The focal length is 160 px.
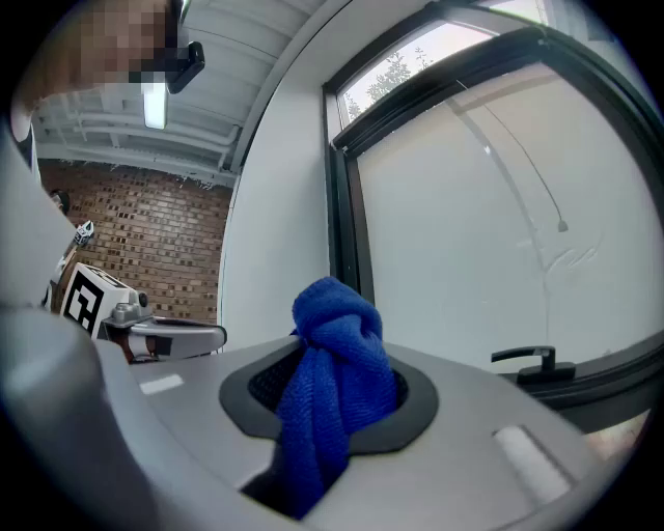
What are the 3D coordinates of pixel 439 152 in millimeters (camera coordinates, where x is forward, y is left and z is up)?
(331, -295, 301)

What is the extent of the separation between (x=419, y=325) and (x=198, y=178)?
227.2 centimetres

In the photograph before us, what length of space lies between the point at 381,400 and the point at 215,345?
0.566ft

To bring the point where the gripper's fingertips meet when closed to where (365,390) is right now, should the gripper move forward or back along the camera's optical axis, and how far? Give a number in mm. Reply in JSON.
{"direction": "back", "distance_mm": 41}

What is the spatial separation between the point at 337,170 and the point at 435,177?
33.2 cm

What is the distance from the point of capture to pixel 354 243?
1.448ft

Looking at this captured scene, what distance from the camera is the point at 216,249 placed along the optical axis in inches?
55.54

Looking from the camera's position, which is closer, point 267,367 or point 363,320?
point 267,367

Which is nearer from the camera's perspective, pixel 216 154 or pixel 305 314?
pixel 305 314

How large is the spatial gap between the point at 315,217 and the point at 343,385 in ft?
1.52

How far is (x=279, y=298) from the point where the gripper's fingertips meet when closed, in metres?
0.28

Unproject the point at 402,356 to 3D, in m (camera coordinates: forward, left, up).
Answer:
(0.074, -0.038, -0.051)

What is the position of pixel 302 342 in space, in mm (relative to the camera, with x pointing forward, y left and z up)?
(91, 19, -51)

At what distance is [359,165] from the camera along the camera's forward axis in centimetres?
56.1

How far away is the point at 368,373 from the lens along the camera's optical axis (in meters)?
0.07

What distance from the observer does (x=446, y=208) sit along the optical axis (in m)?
0.32

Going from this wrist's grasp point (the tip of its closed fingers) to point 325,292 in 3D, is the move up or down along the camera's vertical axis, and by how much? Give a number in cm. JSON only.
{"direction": "up", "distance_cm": 3.5}

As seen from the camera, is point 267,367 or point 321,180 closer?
point 267,367

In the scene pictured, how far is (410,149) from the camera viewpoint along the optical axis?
0.40 meters

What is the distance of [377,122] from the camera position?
0.40 meters

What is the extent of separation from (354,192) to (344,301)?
1.601 feet

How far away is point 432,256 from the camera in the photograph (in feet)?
1.12

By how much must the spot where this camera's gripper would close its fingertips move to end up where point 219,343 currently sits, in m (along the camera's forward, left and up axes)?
(0.036, 0.120, -0.039)

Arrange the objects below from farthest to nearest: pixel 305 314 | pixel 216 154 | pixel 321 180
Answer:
1. pixel 216 154
2. pixel 321 180
3. pixel 305 314

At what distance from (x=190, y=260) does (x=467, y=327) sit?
192.5 centimetres

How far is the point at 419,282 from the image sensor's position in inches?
14.07

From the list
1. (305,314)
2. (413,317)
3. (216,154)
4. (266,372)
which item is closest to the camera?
(266,372)
